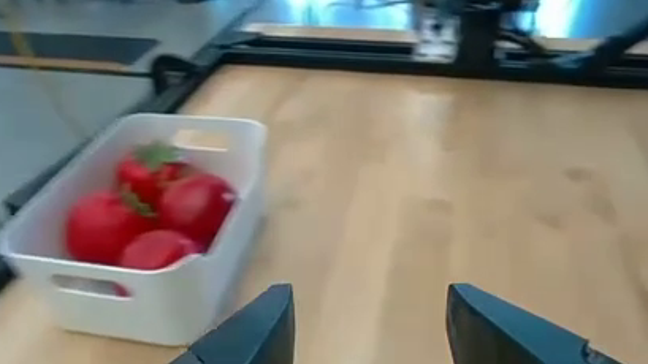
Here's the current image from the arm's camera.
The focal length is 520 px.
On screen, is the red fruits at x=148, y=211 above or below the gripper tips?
Above.
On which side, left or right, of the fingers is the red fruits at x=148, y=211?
Left.
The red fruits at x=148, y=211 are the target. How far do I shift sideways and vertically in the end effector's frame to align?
Left by 14.9 centimetres, then down by 7.2 centimetres.
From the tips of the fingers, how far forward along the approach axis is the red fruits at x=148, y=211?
28.9 centimetres.
